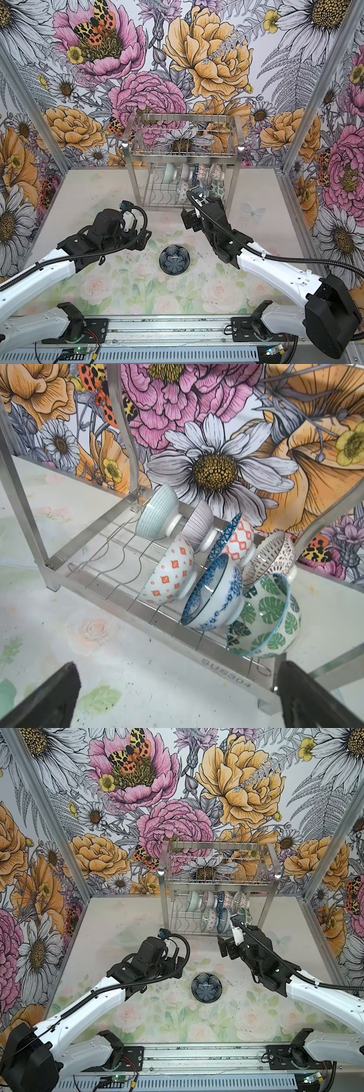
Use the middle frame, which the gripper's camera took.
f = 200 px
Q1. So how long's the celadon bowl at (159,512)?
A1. around 3.9 inches

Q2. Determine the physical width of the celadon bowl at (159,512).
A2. around 2.7 inches

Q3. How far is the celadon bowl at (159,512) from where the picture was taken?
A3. around 14.4 inches

